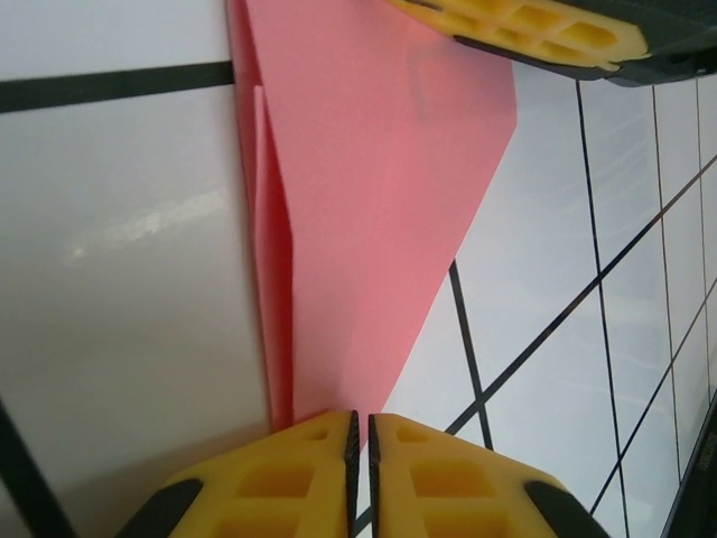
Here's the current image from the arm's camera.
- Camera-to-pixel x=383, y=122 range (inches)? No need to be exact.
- 4 inches
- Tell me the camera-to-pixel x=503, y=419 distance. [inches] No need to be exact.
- 6 inches
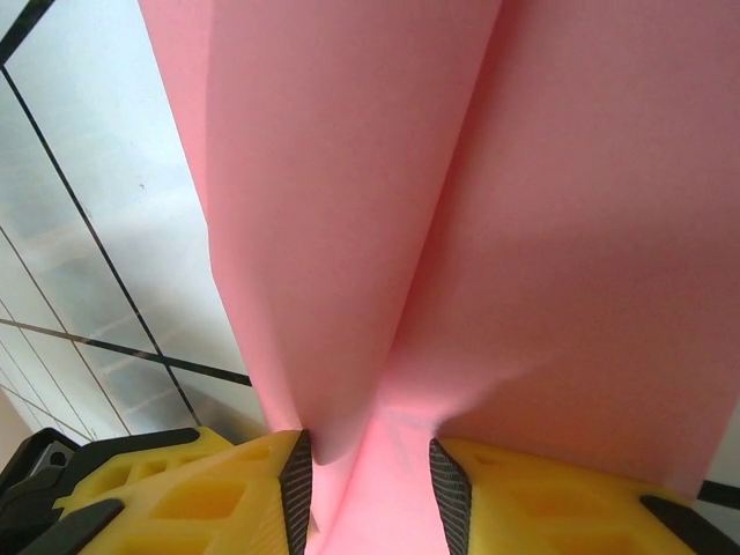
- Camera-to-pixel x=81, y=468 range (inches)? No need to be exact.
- 5 inches
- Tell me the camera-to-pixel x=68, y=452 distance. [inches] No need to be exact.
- 6 inches
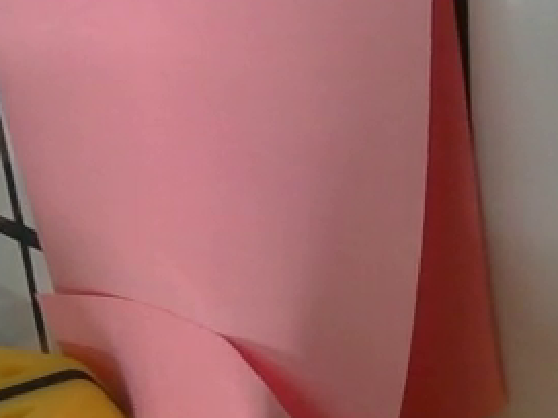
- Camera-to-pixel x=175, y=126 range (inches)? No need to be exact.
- 4 inches
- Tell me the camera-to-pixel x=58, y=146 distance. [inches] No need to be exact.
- 5 inches
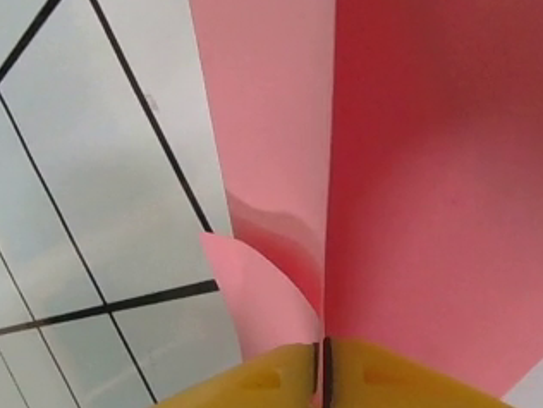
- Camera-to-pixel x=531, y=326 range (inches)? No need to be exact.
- 5 inches
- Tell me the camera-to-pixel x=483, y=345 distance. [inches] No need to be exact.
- 5 inches
